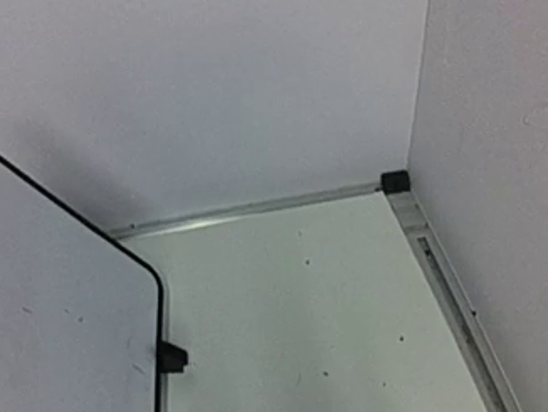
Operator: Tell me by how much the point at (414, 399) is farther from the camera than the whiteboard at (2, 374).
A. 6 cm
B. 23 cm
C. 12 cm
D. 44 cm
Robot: C
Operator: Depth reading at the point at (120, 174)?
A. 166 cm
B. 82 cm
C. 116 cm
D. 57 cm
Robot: D
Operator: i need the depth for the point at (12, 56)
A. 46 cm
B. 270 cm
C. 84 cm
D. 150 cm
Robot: A
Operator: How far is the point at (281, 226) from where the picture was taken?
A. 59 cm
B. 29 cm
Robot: A
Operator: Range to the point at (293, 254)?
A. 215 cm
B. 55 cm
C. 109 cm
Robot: B
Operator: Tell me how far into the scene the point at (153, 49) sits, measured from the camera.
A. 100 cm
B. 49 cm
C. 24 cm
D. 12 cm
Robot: B
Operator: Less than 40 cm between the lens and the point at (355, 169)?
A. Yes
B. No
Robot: B
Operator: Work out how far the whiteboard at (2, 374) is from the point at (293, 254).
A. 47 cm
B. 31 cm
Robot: B
